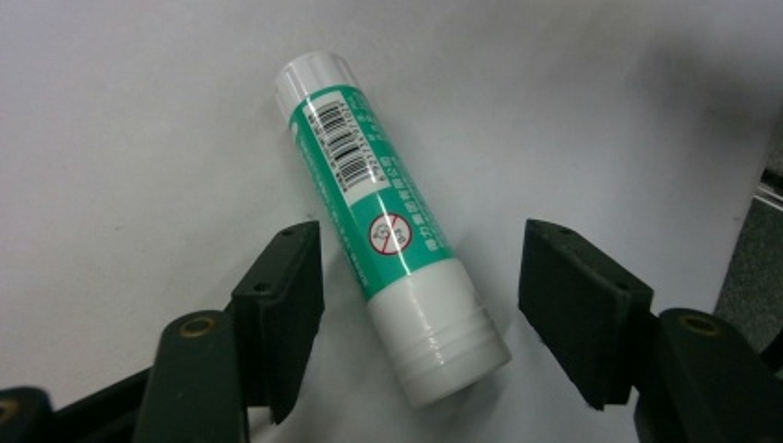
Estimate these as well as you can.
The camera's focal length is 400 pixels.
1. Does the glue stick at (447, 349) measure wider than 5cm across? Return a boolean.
False
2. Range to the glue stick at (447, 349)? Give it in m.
0.084m
